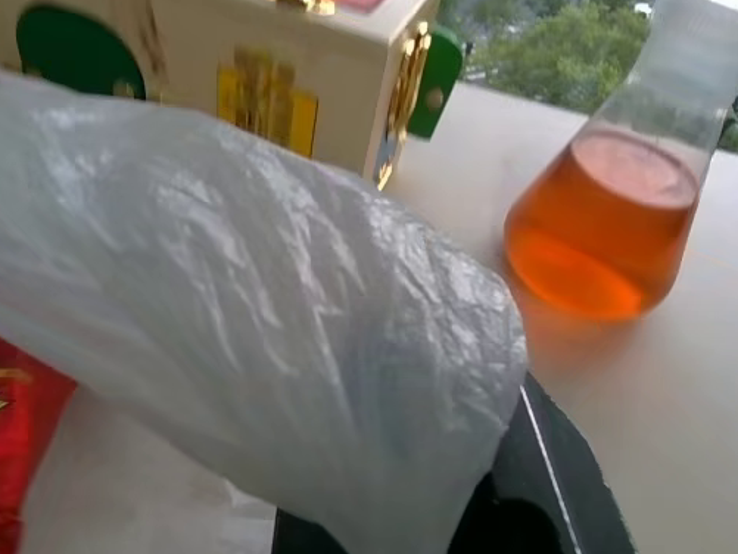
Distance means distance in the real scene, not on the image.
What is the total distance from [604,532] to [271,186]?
5.7cm

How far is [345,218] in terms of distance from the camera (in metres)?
0.078

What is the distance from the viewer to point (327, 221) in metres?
0.077

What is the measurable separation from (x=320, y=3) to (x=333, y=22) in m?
0.014

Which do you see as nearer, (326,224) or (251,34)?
(326,224)

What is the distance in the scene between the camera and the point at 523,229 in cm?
29.4

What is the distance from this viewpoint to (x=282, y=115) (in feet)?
0.798

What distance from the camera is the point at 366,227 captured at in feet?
0.252

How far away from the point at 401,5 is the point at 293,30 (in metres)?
0.048

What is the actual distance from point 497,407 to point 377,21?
0.193 meters

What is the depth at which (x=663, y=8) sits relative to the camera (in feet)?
0.738

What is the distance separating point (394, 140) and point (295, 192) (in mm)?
215

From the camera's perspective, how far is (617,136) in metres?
0.258

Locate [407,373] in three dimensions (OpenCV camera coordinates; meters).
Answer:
(0.004, 0.010, 0.063)

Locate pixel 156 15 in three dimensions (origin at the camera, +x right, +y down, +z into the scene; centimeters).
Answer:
(-8.5, -10.5, 22.7)

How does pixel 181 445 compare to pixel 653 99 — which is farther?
pixel 653 99

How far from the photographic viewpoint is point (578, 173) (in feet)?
0.876

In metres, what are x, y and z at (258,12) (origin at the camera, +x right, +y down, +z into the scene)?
(-0.042, -0.100, 0.217)

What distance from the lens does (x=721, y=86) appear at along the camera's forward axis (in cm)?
22.6

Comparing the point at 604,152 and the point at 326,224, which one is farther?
the point at 604,152
